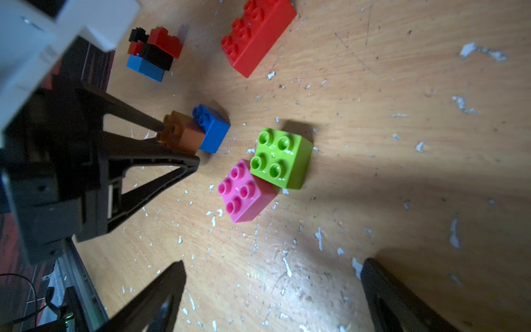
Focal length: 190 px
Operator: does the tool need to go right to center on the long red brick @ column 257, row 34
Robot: no
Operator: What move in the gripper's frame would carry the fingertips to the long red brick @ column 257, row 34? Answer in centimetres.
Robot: left 1.0 cm, then up 10.8 cm, then forward 11.4 cm
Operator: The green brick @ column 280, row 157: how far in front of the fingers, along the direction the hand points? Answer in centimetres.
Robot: 4.3 cm
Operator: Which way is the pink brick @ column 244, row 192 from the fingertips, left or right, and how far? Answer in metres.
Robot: left 0.017 m
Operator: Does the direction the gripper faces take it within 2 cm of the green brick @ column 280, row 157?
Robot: no
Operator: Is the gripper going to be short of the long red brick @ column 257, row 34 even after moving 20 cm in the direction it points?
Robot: no
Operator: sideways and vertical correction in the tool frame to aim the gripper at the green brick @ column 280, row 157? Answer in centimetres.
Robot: right 0.7 cm, then up 4.0 cm
